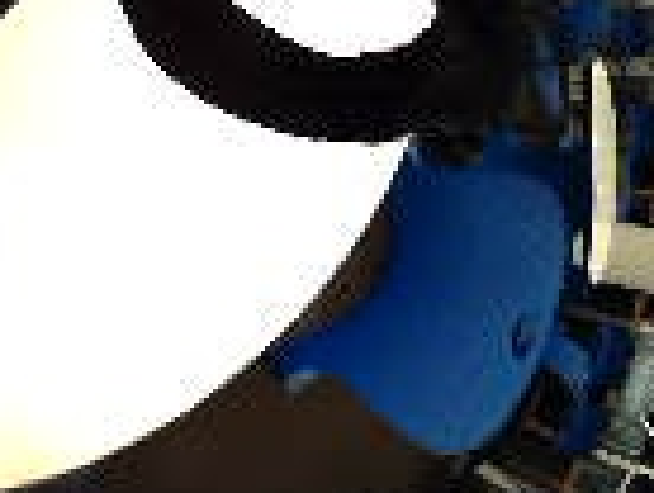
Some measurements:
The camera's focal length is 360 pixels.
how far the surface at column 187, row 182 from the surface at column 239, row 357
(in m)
0.132 m
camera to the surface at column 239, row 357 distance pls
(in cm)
24.9 cm
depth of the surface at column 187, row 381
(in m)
0.219 m
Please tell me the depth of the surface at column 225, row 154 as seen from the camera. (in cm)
21.7 cm
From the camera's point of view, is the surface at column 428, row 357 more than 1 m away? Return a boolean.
false
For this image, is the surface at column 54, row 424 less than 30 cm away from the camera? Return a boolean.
true
